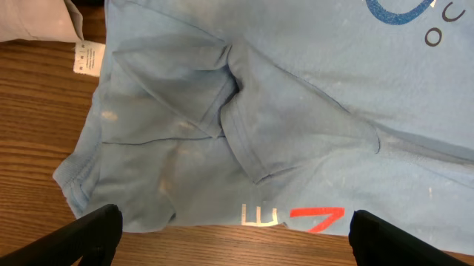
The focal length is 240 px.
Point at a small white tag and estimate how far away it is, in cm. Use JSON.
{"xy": [89, 49], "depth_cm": 19.3}
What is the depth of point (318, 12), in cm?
19.1
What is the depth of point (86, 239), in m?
0.074
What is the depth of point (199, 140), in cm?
21.0
